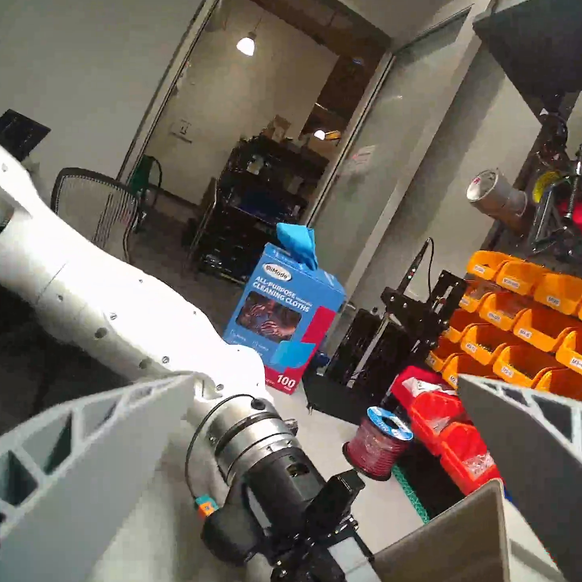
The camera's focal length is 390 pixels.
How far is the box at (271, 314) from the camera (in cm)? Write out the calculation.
Physical span ≈ 17.7 cm
Opposite edges: (241, 298), (321, 341)
Apparent span = √((321 - 241)² + (341 - 298)²) = 91 px
Distance from the camera = focal length · physical span / apparent span = 390 · 17.7 / 91 = 75.9 cm
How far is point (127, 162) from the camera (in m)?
2.109
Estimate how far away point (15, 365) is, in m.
1.598
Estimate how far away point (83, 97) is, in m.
1.985
